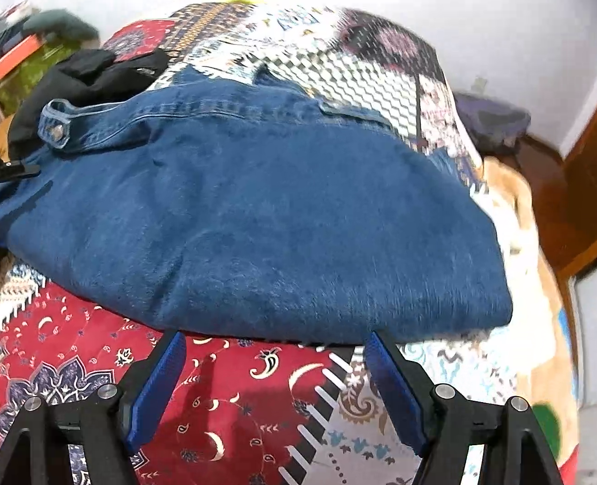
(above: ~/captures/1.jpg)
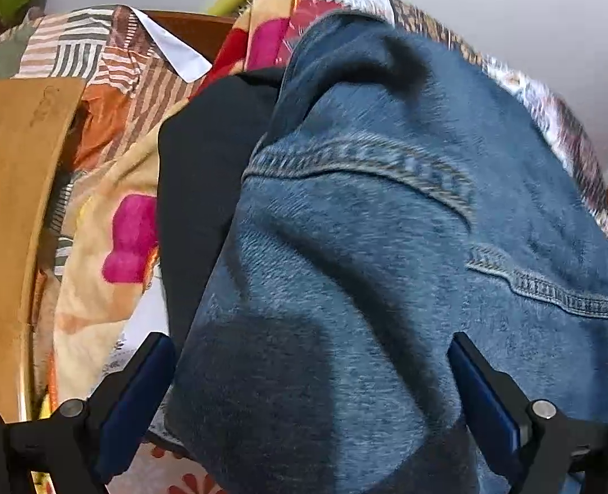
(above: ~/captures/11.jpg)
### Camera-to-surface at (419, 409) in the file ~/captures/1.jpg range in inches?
Approximately 2.6 in.

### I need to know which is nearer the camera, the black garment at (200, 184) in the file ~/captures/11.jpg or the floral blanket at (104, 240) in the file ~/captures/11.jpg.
The black garment.

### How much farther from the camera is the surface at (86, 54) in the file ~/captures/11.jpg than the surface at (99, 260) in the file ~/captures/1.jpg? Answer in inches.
12.0 in.

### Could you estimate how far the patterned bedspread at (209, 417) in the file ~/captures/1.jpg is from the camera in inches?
Approximately 4.2 in.

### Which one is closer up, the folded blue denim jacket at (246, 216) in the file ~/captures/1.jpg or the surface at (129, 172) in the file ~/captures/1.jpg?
The folded blue denim jacket at (246, 216) in the file ~/captures/1.jpg.

